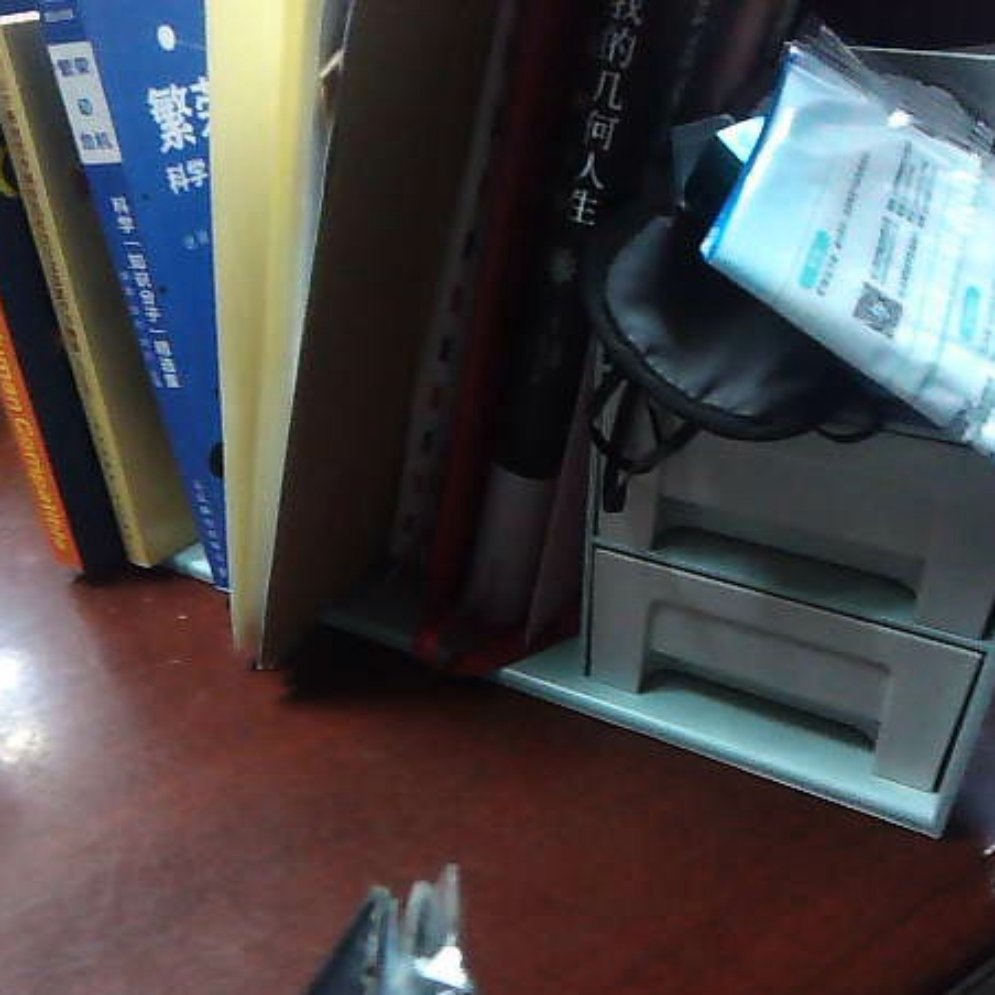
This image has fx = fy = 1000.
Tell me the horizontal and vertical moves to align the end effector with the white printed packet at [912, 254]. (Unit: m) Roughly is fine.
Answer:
0.11 m right and 0.01 m up
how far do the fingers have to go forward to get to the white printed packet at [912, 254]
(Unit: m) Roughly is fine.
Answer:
0.18 m
